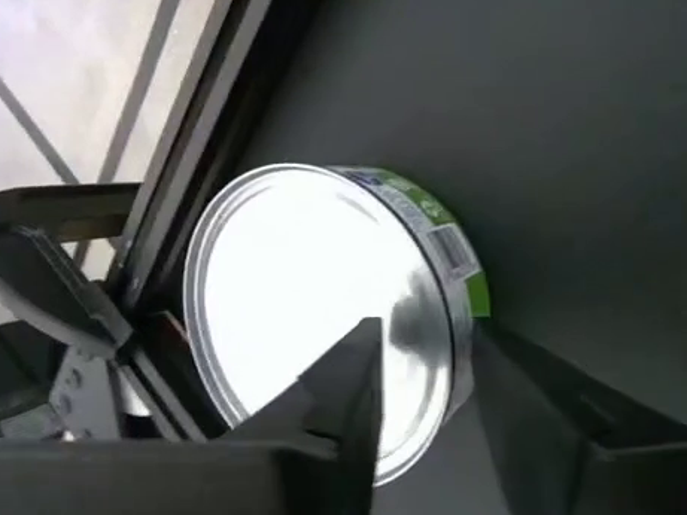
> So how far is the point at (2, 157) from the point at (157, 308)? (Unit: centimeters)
226.0 cm
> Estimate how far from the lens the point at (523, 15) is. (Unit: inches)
4.4 in
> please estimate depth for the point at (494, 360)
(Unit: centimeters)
8.3 cm
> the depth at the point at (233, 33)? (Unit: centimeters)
14.7 cm
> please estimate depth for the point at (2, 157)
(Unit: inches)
79.0 in
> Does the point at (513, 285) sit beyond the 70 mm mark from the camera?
Yes
